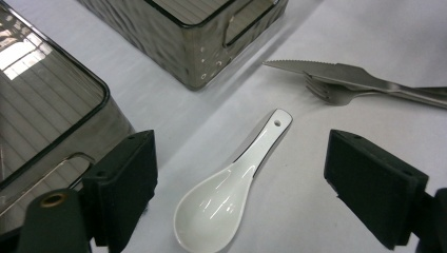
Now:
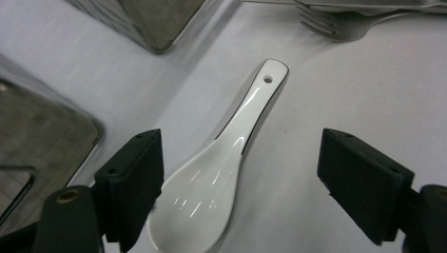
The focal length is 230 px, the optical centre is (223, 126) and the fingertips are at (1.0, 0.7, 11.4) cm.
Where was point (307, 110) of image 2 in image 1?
[304, 151]
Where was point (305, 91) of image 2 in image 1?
[303, 136]
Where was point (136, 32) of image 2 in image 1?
[184, 72]
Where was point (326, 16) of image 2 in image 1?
[322, 85]
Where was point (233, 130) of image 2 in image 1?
[248, 157]
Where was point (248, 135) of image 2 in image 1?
[259, 163]
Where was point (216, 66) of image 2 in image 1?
[237, 108]
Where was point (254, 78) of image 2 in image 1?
[267, 121]
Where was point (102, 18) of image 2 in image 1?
[156, 57]
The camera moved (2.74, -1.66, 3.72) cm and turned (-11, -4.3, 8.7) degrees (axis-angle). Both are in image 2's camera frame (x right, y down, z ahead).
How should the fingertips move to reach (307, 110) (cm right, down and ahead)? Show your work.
Same point in image 1: (304, 151)
Lens distortion: small
Corrected for the turn = (304, 151) rotated by (11, 4.3, -8.7) degrees = (324, 93)
Parallax in x = 324 − 307 = 17 px
Pixels from centre = 324 − 223 = 101 px
Depth = (focal length × move right − pixels from centre × move ahead) ÷ parallax = (230 × 2.74 − 101 × 3.72) ÷ 17 = (630.2 − 375.72) ÷ 17 = 254.48 ÷ 17 = 15.0 cm
Right of the camera = (x − centre x) × depth ÷ focal length = (307 − 223) × 15.0 ÷ 230 = 5.5 cm
Down from the camera = (y − centre y) × depth ÷ focal length = (110 − 126) × 15.0 ÷ 230 = -1.0 cm
Offset = (right, down, depth) − fingertips = (5.5, -1.0, 15.0) − (1.0, 0.7, 11.4) = (4.5, -1.7, 3.6) cm
Between the fingers? no
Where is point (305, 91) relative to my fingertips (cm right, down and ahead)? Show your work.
Same point in image 1: (303, 136)
Lens distortion: small
Corrected for the turn = (303, 136) rotated by (11, 4.3, -8.7) degrees = (322, 77)
Parallax in x = 322 − 305 = 17 px
Pixels from centre = 322 − 223 = 99 px
Depth = (focal length × move right − pixels from centre × move ahead) ÷ parallax = (230 × 2.74 − 99 × 3.72) ÷ 17 = (630.2 − 368.28) ÷ 17 = 261.92 ÷ 17 = 15.4 cm
Right of the camera = (x − centre x) × depth ÷ focal length = (305 − 223) × 15.4 ÷ 230 = 5.5 cm
Down from the camera = (y − centre y) × depth ÷ focal length = (91 − 126) × 15.4 ÷ 230 = -2.3 cm
Offset = (right, down, depth) − fingertips = (5.5, -2.3, 15.4) − (1.0, 0.7, 11.4) = (4.5, -3.0, 4.0) cm
Between the fingers? no
